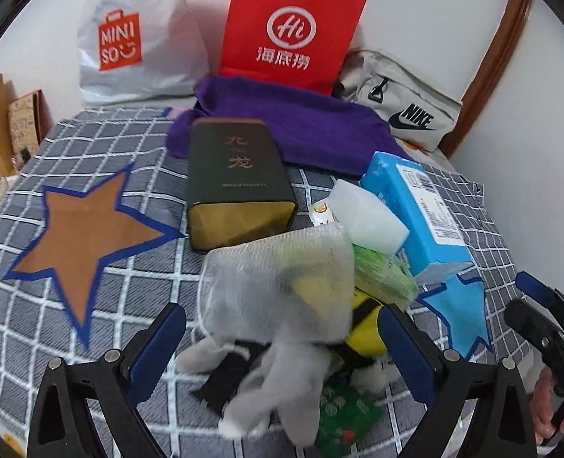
how much further back is the spot at (464, 346) compared to the spot at (305, 252)
0.029 m
Which is closer: the spot at (276, 297), the spot at (130, 177)?
A) the spot at (130, 177)
B) the spot at (276, 297)
B
What distance separates the spot at (263, 140) from the camera?
A) 1.106 m
B) 0.630 m
C) 0.205 m
D) 0.359 m
C
